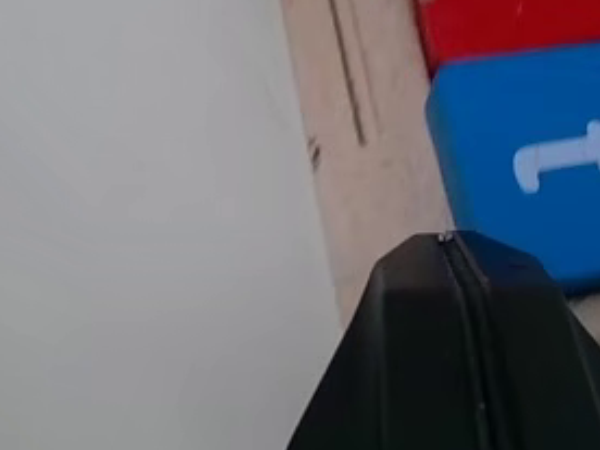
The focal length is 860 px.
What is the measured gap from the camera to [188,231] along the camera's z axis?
13.1 centimetres

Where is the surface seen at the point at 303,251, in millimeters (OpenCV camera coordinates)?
(1, 4, 128)

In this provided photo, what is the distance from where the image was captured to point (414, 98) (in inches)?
4.86

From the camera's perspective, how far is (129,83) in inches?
5.49

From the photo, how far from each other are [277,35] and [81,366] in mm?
59

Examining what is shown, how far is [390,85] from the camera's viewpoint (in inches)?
4.92

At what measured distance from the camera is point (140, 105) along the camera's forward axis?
0.454ft

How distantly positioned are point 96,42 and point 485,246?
0.267ft

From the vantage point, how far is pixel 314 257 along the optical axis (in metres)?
0.127

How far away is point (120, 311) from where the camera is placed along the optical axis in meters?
0.129

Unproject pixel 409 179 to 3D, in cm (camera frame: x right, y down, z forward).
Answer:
(1.6, -0.6, 12.0)

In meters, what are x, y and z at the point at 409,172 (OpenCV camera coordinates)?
(0.016, -0.007, 0.121)

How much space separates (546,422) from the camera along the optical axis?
63mm

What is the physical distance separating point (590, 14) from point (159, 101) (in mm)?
67

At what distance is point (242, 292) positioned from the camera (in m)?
0.127
